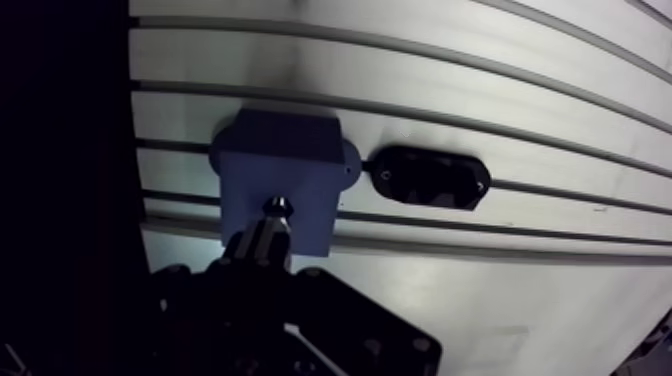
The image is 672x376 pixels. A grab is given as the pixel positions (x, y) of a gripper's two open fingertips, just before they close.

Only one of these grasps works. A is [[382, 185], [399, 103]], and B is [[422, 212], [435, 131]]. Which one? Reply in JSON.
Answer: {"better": "B", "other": "slips"}

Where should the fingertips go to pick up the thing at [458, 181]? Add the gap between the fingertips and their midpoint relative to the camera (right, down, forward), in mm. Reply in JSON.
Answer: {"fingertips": [[427, 213], [443, 131]], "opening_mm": 77, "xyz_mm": [83, -19, 300]}

